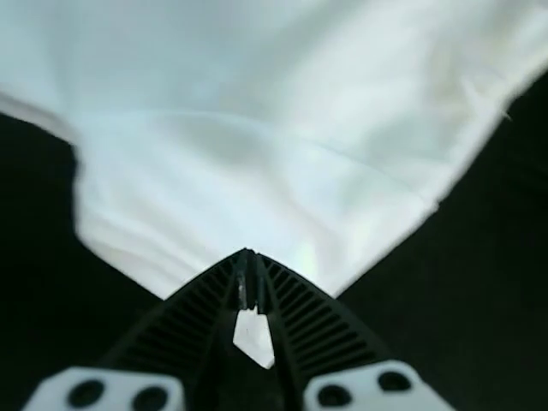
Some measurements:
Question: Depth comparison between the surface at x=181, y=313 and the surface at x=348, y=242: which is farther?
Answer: surface at x=348, y=242

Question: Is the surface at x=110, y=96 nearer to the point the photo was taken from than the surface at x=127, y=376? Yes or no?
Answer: no

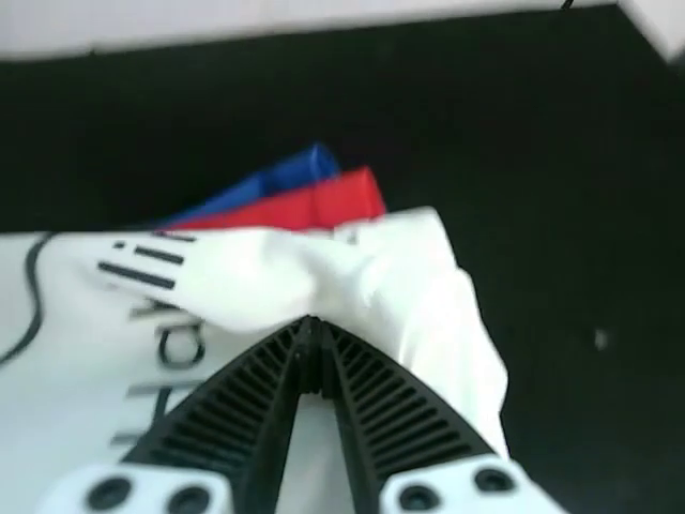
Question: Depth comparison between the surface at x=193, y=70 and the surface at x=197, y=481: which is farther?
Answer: surface at x=193, y=70

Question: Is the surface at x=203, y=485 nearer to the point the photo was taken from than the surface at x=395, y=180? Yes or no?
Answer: yes

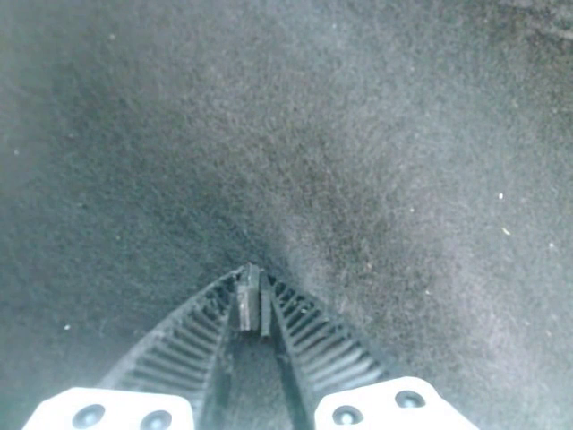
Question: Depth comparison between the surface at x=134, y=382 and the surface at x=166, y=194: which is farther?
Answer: surface at x=166, y=194

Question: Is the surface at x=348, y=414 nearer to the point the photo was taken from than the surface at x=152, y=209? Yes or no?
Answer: yes

